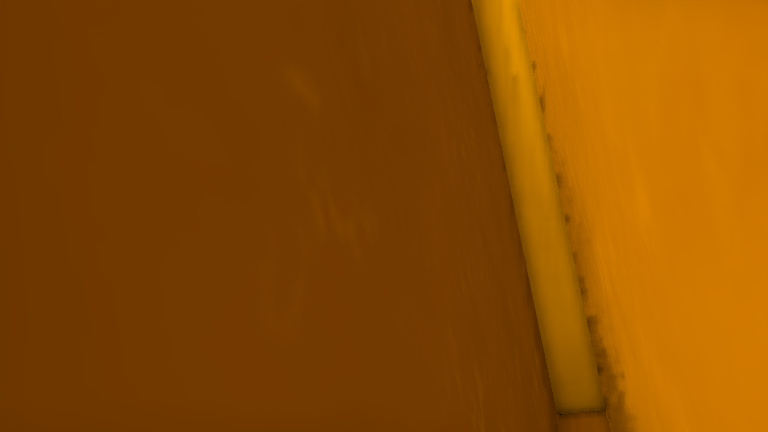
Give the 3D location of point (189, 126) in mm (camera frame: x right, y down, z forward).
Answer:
(-59, -27, 160)

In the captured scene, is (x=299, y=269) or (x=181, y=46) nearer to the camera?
(x=181, y=46)

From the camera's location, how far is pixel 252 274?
17.6 centimetres

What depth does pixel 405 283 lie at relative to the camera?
344mm

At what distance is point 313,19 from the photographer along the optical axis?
280mm

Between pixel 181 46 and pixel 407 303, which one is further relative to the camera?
pixel 407 303

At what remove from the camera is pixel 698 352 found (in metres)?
0.201

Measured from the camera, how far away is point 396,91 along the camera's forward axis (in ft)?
1.414

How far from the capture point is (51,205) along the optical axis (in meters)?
0.110

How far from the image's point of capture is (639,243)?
0.939 ft

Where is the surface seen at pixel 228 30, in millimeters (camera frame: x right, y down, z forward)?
(-57, -68, 193)

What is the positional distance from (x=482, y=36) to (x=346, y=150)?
1.530 m

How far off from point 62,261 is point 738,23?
146mm

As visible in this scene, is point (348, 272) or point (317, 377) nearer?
point (317, 377)

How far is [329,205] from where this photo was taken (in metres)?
0.250

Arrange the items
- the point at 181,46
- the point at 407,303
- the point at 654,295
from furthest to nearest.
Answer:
1. the point at 407,303
2. the point at 654,295
3. the point at 181,46

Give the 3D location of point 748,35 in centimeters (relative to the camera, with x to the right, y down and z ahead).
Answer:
(7.1, -3.5, 10.2)

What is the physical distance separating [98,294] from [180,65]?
0.078 m

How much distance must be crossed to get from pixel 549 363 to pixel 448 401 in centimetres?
133.0

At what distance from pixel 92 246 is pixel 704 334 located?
7.66 inches

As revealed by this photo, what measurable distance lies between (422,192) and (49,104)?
1.146 ft

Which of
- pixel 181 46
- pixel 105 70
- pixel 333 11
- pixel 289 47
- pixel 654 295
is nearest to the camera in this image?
pixel 105 70

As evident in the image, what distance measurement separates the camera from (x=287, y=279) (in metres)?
0.198
